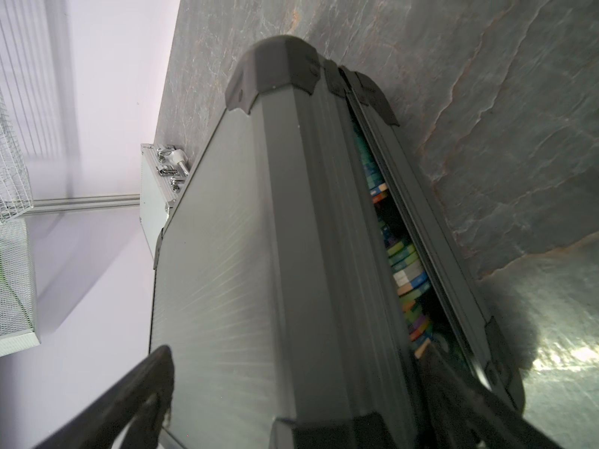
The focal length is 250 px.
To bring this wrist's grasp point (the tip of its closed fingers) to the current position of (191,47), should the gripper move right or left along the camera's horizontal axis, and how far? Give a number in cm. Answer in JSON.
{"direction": "left", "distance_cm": 18.2}

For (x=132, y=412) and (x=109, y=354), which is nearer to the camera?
(x=132, y=412)

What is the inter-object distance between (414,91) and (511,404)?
0.169 m

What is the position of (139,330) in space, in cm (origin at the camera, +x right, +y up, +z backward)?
(-48.4, -29.7, -75.7)

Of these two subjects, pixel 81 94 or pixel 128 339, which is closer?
pixel 81 94

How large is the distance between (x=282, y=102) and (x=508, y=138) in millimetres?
124

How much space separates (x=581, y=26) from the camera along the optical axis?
0.373 ft

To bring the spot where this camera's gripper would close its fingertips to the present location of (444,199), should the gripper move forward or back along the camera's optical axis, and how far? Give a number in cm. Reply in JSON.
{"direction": "forward", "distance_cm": 6.8}

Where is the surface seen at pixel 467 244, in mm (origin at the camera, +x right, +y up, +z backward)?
(104, -11, -158)

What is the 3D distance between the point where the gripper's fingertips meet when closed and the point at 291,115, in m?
0.092

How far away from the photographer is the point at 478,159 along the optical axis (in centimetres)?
14.8

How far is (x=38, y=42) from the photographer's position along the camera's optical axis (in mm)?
432

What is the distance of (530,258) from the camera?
0.137 m

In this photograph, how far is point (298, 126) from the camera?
0.341 ft

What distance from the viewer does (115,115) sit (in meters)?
0.601

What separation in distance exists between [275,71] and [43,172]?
875 mm

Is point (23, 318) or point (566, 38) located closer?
point (566, 38)

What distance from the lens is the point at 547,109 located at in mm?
125

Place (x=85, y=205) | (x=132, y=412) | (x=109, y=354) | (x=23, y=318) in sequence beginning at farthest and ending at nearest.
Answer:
(x=85, y=205) → (x=109, y=354) → (x=23, y=318) → (x=132, y=412)

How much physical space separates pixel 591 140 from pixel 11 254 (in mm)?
908

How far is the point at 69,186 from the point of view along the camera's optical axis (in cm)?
73.7

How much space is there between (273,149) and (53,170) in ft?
2.873

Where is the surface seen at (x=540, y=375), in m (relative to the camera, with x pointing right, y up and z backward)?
(0.131, -0.077, -0.141)

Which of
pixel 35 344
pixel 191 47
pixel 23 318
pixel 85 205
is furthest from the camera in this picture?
pixel 85 205

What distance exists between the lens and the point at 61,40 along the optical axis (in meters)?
0.442

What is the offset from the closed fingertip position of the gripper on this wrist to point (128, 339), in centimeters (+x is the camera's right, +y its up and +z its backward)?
(-50.0, -26.6, -63.9)

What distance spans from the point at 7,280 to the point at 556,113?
2.962ft
